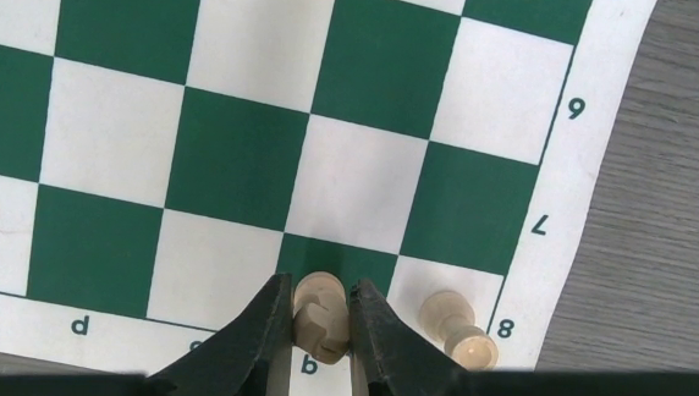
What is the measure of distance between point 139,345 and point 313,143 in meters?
0.09

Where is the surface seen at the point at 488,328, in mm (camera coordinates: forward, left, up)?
(176, -46, -44)

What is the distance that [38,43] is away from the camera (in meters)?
0.15

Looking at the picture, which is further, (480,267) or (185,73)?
(480,267)

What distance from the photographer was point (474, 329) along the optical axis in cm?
14.7

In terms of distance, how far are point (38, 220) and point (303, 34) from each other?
0.316 feet

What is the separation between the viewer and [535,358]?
0.591 feet

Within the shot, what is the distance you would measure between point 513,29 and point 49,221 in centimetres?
15.0

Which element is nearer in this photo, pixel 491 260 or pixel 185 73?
pixel 185 73

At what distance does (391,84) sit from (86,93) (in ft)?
0.29

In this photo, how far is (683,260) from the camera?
0.594ft

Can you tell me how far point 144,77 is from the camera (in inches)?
5.94

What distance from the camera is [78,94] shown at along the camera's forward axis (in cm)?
15.0

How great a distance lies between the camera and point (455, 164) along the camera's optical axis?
16.5cm

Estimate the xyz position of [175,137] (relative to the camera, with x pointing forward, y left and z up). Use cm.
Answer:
(15.5, 5.1, 1.8)

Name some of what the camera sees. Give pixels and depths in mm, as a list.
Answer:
- board [221,157]: 157 mm

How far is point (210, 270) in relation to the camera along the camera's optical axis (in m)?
0.16
